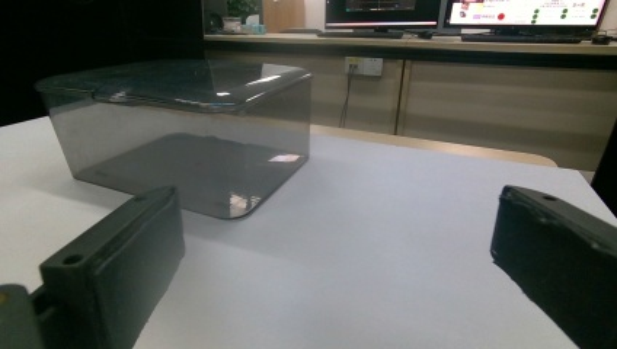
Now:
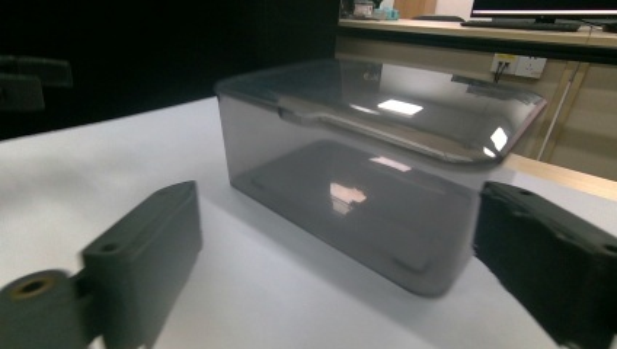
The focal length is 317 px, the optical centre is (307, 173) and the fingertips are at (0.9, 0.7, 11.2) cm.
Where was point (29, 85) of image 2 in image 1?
out of view
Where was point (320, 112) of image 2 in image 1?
[123, 91]
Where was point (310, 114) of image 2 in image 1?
[116, 93]
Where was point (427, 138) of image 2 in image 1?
[195, 97]
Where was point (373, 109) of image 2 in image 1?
[167, 85]
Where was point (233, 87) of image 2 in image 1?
[52, 83]
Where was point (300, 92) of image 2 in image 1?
[110, 80]
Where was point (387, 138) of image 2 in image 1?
[168, 101]
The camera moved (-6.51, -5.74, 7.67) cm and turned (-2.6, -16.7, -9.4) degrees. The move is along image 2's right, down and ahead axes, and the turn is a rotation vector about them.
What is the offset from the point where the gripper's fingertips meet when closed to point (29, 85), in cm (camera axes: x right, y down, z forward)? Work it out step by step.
In image 1: out of view, so can't triangulate
Depth by eye ≈ 22.2 cm
Right of the camera ≈ -19.7 cm
Down from the camera ≈ -6.3 cm
From the fingertips = (right, down, depth) − fingertips = (-19.7, -6.3, 22.2) − (0.9, 0.7, 11.2) = (-20.6, -7.0, 11.0) cm
Between the fingers? no
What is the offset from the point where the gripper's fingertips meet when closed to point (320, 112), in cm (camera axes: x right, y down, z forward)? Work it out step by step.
In image 1: (123, 91)
Lens distortion: small
Corrected for the turn = (123, 91) rotated by (2.6, 16.7, 9.4) degrees = (244, 66)
Parallax in x = 244 − 320 = -76 px
Pixels from centre = 244 − 307 = -63 px
Depth = (focal length × move right − pixels from centre × move ahead) ÷ parallax = (317 × (-6.51) − (-63) × 7.67) ÷ (-76) = (-2063.67 − (-483.21)) ÷ (-76) = -1580.46 ÷ (-76) = 20.8 cm
Right of the camera = (x − centre x) × depth ÷ focal length = (320 − 307) × 20.8 ÷ 317 = 0.9 cm
Down from the camera = (y − centre y) × depth ÷ focal length = (112 − 173) × 20.8 ÷ 317 = -4.0 cm
From the fingertips = (right, down, depth) − fingertips = (0.9, -4.0, 20.8) − (0.9, 0.7, 11.2) = (0.0, -4.7, 9.6) cm
Between the fingers? no
